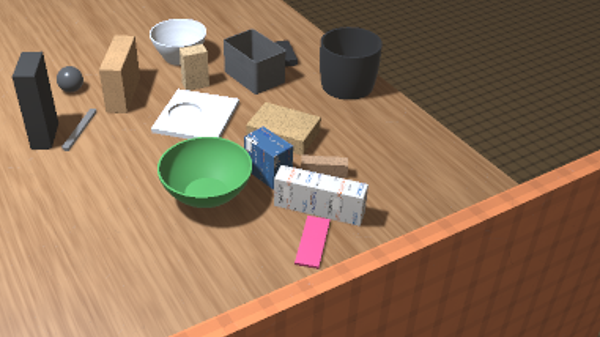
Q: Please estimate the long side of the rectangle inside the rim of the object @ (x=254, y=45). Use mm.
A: 89
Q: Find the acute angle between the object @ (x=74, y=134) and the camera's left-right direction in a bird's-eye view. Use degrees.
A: 79
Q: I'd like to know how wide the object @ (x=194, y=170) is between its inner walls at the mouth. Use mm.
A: 119
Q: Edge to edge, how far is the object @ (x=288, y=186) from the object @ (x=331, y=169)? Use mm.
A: 42
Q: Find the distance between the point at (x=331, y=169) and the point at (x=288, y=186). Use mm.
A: 93
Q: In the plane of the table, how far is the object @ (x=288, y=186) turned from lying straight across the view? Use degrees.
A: 17
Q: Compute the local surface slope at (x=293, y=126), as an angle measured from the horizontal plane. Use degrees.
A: 0
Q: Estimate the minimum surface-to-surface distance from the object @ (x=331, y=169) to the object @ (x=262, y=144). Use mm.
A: 13
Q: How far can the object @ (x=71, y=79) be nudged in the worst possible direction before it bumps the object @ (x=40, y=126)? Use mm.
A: 71
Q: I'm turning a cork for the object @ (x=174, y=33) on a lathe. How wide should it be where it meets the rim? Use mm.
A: 93
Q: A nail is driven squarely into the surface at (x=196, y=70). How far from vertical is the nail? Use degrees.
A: 90
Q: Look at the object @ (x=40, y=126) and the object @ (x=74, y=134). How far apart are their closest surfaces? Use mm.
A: 16
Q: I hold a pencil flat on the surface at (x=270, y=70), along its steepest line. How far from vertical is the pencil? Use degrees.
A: 0
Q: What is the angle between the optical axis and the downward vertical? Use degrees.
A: 50
